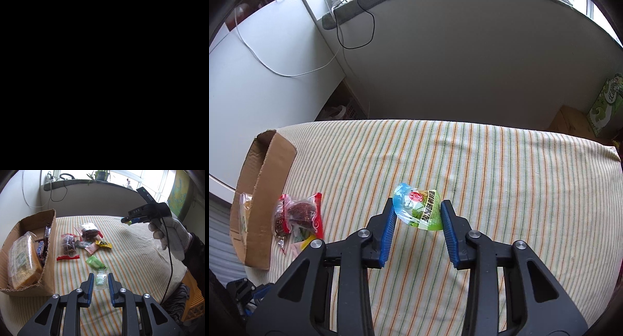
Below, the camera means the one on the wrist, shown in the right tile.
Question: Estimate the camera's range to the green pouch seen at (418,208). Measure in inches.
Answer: Around 4.4 in.

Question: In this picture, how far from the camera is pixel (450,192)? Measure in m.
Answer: Around 0.152 m.

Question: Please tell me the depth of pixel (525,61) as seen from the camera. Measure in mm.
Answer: Around 340 mm.

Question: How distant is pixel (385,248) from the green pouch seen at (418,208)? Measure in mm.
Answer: Around 43 mm.

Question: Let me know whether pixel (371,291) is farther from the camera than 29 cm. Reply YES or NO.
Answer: NO.

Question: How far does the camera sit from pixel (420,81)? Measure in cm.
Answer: Around 54.4 cm.

